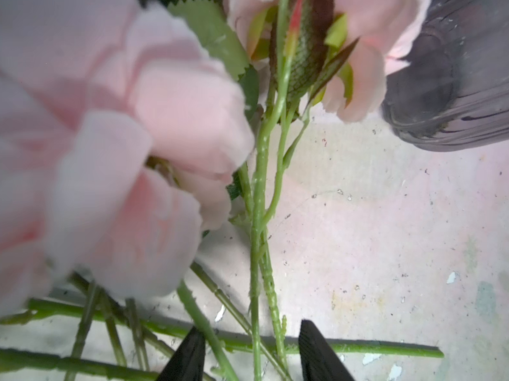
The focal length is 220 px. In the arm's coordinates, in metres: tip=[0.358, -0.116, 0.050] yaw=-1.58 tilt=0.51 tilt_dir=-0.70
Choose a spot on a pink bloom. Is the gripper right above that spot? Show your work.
Pink bloom: pixel (386, 19)
Where the gripper would land: (233, 287)
Gap right in the picture ≈ 0.031 m
Gap up in the picture ≈ 0.104 m
Picture right, in the arm's axes = (cos(yaw), sin(yaw)) = (cos(-1.58), sin(-1.58)) = (-0.009, -1.000)
Picture up, in the arm's axes = (-sin(yaw), cos(yaw)) = (1.000, -0.009)
Move = gap right × picture right + gap up × picture up = 0.031 × (-0.009, -1.000) + 0.104 × (1.000, -0.009) = (0.104, -0.032) m
Target = tip + move = (0.358, -0.116) + (0.104, -0.032) = (0.462, -0.148) m
Length of the move = √(0.104² + (-0.032)²) = 0.109 m
Lined up (within 0.02 m)? 0.109 ≥ 0.02, so no
